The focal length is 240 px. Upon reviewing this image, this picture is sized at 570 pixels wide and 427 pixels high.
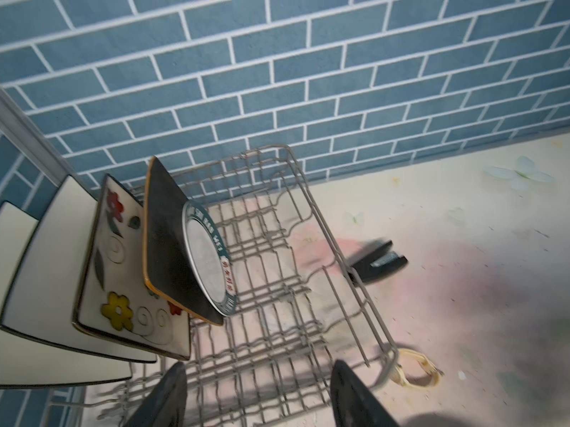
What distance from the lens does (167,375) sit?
7.1 centimetres

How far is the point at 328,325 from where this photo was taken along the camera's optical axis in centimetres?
38.9

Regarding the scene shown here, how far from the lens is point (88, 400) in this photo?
0.32 m

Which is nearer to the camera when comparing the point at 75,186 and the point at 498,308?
the point at 75,186

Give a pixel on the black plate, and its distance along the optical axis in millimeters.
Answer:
(164,251), 287 millimeters

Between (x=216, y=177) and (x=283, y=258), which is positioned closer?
(x=283, y=258)

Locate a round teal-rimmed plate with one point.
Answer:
(207, 263)

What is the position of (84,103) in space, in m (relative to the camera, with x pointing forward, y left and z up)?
(0.385, 0.345, 0.177)

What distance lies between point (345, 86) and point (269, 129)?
162mm

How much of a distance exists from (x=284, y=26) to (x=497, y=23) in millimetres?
377

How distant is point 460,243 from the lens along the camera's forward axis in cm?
48.0

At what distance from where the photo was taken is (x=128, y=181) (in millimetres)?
504

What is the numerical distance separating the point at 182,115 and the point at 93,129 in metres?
0.17

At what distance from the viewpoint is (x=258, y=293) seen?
16.61 inches

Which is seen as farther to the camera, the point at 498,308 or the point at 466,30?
the point at 466,30

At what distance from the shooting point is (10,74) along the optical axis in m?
0.33

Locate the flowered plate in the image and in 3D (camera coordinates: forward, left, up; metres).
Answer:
(117,266), at (0.275, 0.211, -0.063)

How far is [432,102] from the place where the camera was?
56.6 centimetres

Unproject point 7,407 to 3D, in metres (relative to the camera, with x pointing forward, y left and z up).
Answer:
(0.264, 0.371, -0.243)

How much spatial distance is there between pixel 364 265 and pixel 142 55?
482 millimetres
